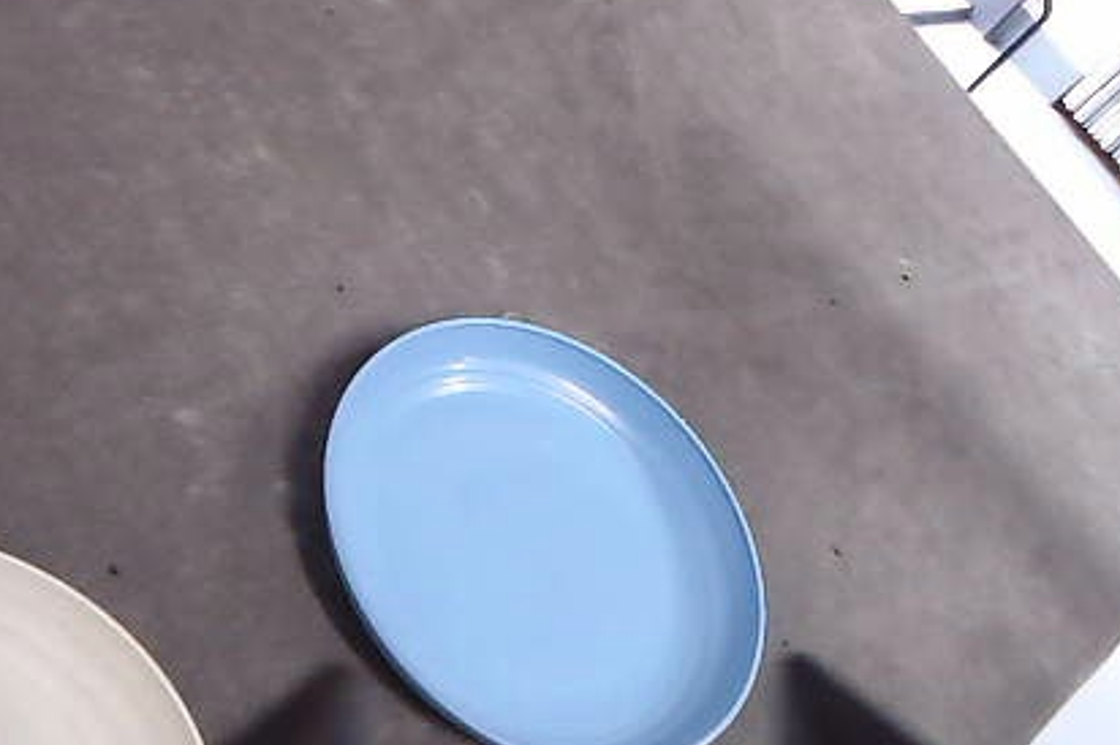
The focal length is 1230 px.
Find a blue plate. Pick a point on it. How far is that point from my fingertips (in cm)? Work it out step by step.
Where the fingertips would meet: at (582, 695), depth ≈ 12.3 cm
Blue plate: at (547, 558), depth ≈ 49.8 cm
Forward = object depth - fingertip depth = 49.8 - 12.3 = 37.5 cm
Right of the fingertips ≈ -1.1 cm
Down from the fingertips ≈ 3.5 cm
Distance = sqrt(forward^2 + right^2 + down^2) = sqrt(37.5^2 + (-1.1)^2 + 3.5^2) = 37.7 cm
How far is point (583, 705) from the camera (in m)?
0.47
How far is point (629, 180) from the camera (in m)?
0.69
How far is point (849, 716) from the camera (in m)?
0.11
